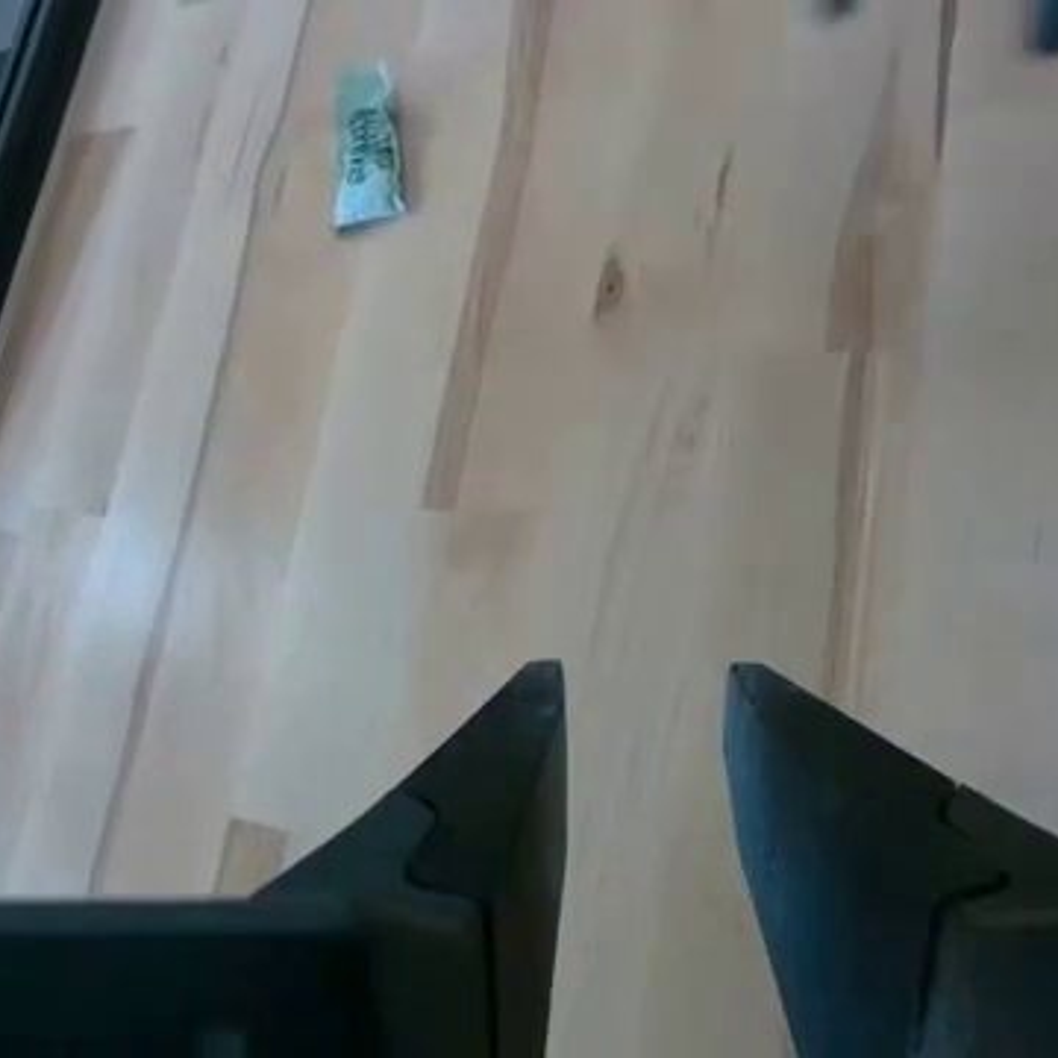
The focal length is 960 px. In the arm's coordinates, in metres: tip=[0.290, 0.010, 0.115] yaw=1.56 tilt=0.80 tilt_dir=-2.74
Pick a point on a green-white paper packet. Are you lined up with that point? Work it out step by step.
Green-white paper packet: at (365, 92)
Where the gripper would land if it went straight down: (808, 799)
Error right in the image ≈ -0.124 m
Error up in the image ≈ 0.236 m
Image right, in the arm's axes = (cos(yaw), sin(yaw)) = (cos(1.56), sin(1.56)) = (0.011, 1.000)
Image up, in the arm's axes = (-sin(yaw), cos(yaw)) = (-1.000, 0.011)
Move = error right * image right + error up * image up = -0.124 * (0.011, 1.000) + 0.236 * (-1.000, 0.011) = (-0.237, -0.121) m
Target = tip + move = (0.290, 0.010) + (-0.237, -0.121) = (0.053, -0.111) m
Distance to move = sqrt((-0.237)^2 + (-0.121)^2) = 0.266 m
Lined up (within 0.02 m)? 0.266 >= 0.02, so no
